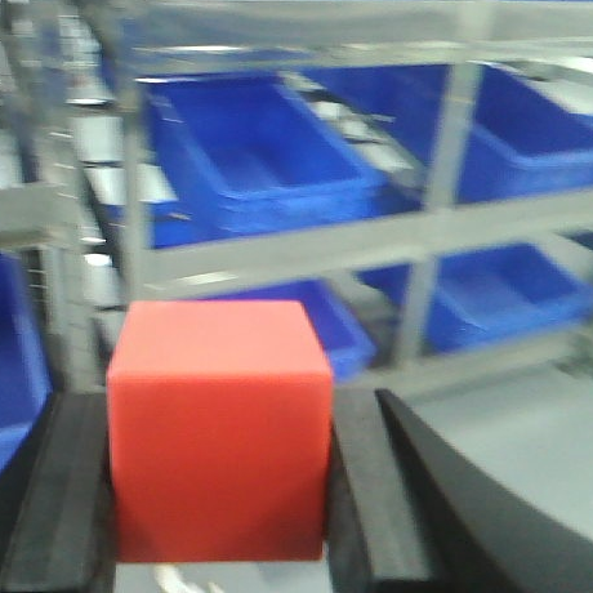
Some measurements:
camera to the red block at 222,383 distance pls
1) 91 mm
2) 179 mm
1
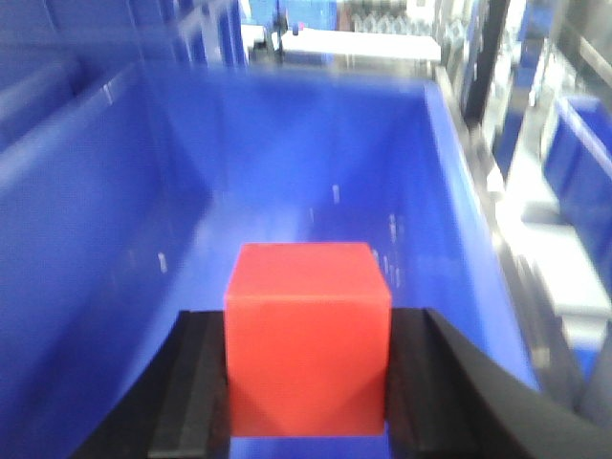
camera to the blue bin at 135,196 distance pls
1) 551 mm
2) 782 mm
1
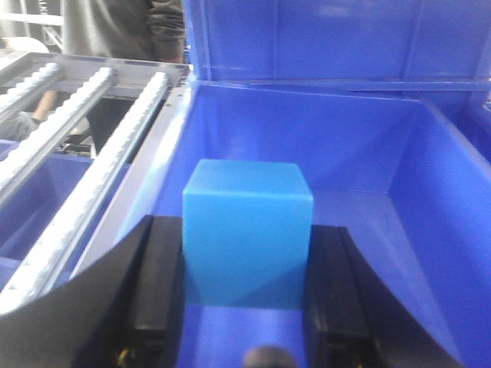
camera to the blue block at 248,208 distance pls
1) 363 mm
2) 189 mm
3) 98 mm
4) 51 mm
3
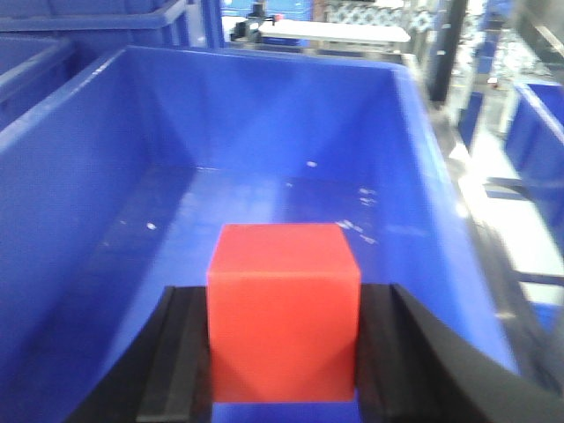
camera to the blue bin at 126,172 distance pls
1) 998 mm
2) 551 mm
2
